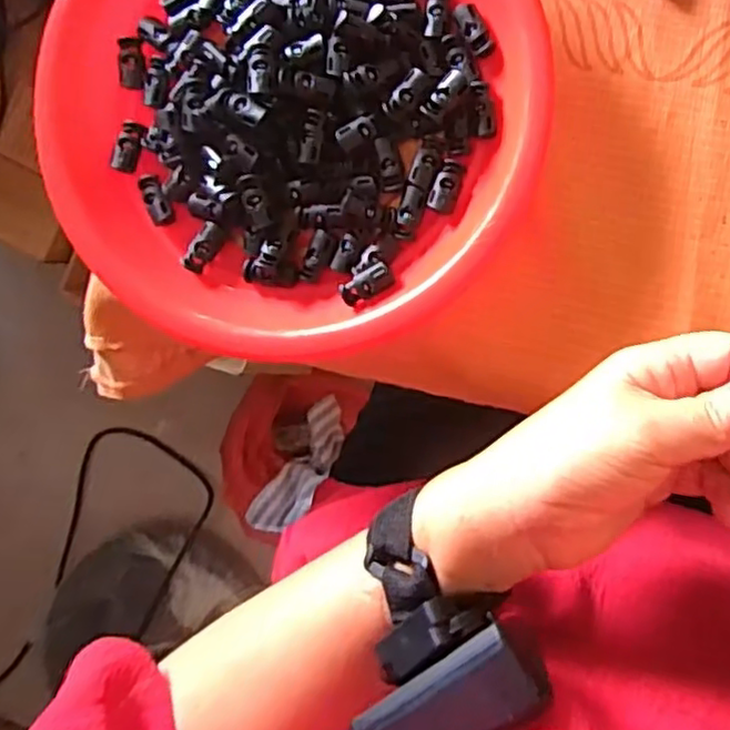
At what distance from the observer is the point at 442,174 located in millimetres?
332

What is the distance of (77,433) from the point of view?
1.325m

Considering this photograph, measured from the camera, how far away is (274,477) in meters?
0.909

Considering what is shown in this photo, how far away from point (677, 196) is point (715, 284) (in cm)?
4.9

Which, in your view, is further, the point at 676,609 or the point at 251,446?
the point at 251,446

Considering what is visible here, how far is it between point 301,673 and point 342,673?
17mm

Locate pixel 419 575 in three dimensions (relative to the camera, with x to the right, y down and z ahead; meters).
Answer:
(0.024, 0.079, 0.286)

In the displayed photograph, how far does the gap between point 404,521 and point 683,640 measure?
14.7 centimetres

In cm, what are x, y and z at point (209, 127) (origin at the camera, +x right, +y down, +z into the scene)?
(-7.6, -12.1, 34.6)

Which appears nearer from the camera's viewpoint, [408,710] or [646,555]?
[408,710]

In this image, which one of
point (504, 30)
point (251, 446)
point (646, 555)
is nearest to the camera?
point (504, 30)

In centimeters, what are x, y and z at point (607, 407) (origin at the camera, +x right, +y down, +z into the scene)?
(9.7, 1.6, 26.5)

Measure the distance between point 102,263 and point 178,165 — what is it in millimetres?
61

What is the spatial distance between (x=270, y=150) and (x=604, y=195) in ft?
0.567

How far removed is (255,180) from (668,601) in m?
0.288

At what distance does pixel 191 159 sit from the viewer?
36.1cm

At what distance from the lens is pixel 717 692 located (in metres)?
0.303

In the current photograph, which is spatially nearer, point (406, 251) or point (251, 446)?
point (406, 251)

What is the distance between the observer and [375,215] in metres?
0.341

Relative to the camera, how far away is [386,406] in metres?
0.494

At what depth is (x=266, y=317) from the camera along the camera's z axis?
1.183ft

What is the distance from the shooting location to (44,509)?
1309 mm

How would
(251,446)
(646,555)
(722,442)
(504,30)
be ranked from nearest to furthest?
(722,442) → (504,30) → (646,555) → (251,446)
